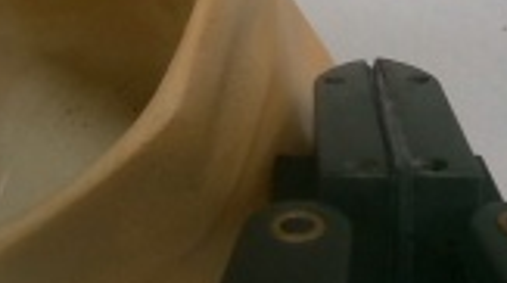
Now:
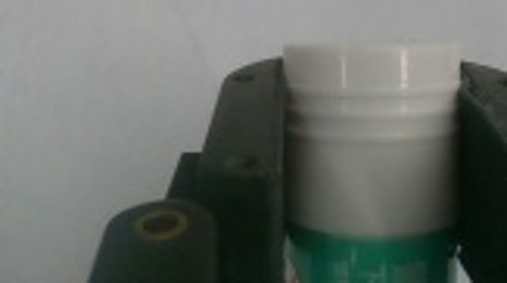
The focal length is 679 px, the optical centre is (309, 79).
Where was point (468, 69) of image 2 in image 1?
on the gripper
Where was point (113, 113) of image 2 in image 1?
out of view
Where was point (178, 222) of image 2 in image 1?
on the gripper
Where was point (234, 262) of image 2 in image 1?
on the gripper
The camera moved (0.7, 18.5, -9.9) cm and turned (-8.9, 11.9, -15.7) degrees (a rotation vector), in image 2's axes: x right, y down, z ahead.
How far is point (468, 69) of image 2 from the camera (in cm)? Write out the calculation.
In image 1: it moves with the camera, so can't triangulate
Depth by eye ≈ 10.5 cm
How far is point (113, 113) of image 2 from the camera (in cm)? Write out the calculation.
In image 1: out of view, so can't triangulate
Depth by eye ≈ 16.8 cm
